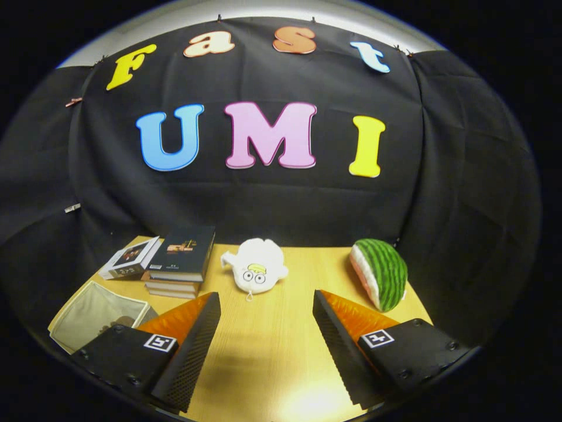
Question: how far the surface at (159, 214) from the desk at (268, 351)
Answer: 80.0cm

Question: Taking depth into account, what's the distance between the surface at (147, 170) and the surface at (128, 135)?
Answer: 24.6cm

Question: camera to the surface at (395, 126) longer than camera to the desk at (268, 351)? (yes/no)
Answer: yes

Question: Estimate the camera's range to the surface at (397, 270).
Answer: 42.8cm

Question: At what distance from the camera does the surface at (184, 291) appear?
Answer: 44.4cm

Question: I'm wondering how far the surface at (341, 97) is from the surface at (184, 291).
Answer: 99.1cm

Question: Would you say the surface at (128, 135) lies more than 120cm from where the camera is? (yes/no)
Answer: no

Question: Which has more distance from the camera: the surface at (159, 214) or the surface at (341, 97)?
Answer: the surface at (159, 214)

